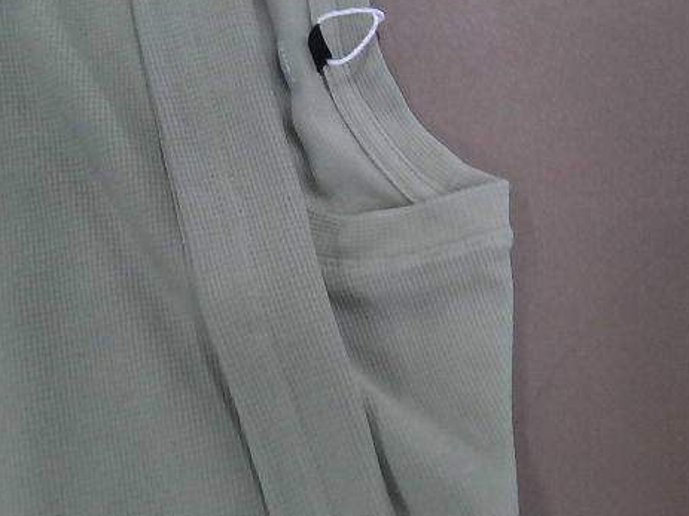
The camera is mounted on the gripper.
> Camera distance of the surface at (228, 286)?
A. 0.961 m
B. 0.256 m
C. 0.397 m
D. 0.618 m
B
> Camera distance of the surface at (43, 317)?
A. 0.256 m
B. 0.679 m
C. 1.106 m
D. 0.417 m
A
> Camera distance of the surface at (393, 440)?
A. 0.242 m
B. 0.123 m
A
